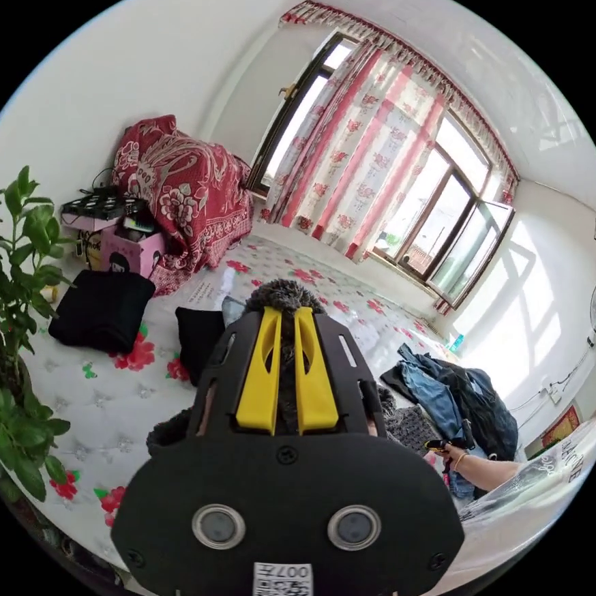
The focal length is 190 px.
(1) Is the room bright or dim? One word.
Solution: Bright
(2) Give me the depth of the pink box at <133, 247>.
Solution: The camera is 0.46 metres from the pink box at <133, 247>.
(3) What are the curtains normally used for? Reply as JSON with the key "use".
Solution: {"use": "covering a window to block light and give privacy"}
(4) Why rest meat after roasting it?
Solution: Resting lets the juices settle back through the meat, so less is lost when it is cut.
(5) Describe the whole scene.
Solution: A black and yellow gripper reaches over a wide white surface printed with red flowers, where dark folded clothes and a pile of denim and other garments lie. Behind it are open windows with floral curtains, a red patterned cloth draped over something bulky, and a pink box. A leafy green plant stands on the left, and someone's arm reaches in from the right.
